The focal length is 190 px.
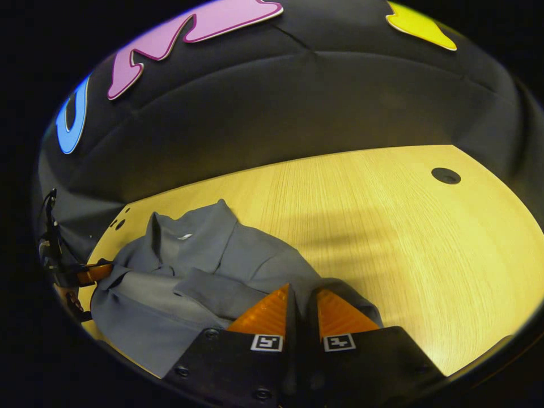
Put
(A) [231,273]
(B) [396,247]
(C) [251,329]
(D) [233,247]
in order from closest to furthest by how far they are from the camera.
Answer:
(C) [251,329]
(B) [396,247]
(A) [231,273]
(D) [233,247]

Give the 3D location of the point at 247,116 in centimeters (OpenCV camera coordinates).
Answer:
(-4.5, -16.4, 26.9)

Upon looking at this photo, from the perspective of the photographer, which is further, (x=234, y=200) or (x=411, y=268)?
(x=234, y=200)

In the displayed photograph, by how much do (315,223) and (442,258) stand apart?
0.143m

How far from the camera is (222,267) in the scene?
18.1 centimetres

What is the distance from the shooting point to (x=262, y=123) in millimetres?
279

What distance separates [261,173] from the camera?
0.341 meters

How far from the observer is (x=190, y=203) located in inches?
13.67

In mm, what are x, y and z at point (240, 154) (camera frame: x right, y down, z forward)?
(-63, -109, 341)

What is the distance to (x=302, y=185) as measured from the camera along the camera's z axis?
266 mm

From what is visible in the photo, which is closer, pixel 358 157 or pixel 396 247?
pixel 396 247

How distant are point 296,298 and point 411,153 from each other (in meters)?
0.334

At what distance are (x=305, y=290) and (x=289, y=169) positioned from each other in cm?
24.3

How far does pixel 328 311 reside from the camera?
88 millimetres

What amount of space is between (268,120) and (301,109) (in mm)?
58

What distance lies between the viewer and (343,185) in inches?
9.35

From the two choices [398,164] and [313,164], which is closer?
[398,164]

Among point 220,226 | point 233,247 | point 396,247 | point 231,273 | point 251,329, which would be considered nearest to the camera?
point 251,329

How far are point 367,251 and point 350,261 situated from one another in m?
0.019

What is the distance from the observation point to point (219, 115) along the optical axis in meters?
0.267

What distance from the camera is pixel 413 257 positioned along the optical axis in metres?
0.117

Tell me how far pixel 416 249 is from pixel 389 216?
55 mm

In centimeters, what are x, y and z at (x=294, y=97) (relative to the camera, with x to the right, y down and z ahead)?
(2.8, -18.7, 23.5)
